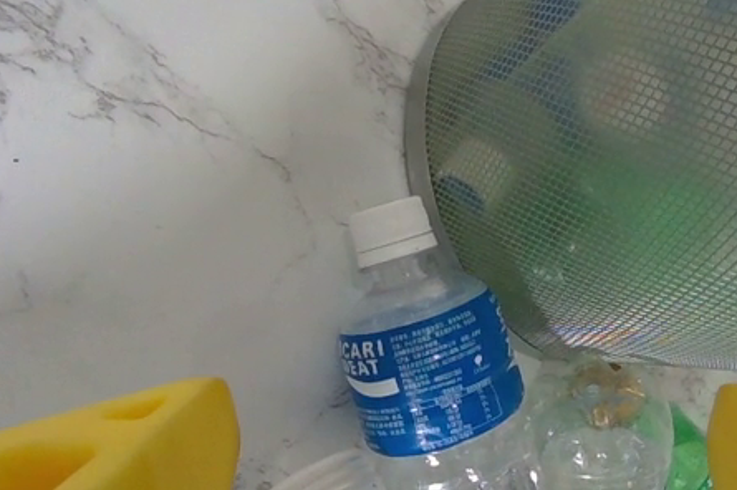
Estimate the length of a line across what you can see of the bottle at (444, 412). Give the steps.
Physical span ≈ 6.1 cm
Edge pixels: (365, 437), (521, 389)
Span in the image = √((521 - 365)² + (437 - 389)²) = 163 px
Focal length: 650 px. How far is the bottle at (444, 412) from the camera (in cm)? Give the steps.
Depth = focal length · physical span / span in the image = 650 · 6.1 / 163 = 24.3 cm
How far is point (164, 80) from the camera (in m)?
0.24
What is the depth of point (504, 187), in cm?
25.8
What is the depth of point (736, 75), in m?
0.18
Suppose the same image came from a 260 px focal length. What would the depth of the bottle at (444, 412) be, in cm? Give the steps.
Depth = focal length · physical span / span in the image = 260 · 6.1 / 163 = 9.7 cm
